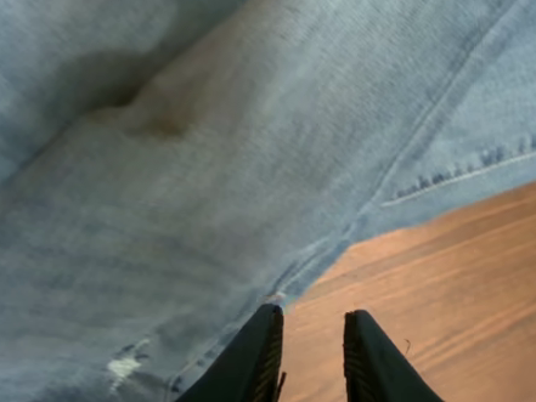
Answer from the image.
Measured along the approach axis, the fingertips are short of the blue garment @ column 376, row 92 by 14.2 centimeters.
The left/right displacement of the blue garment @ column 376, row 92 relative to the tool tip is 3.2 centimeters right.
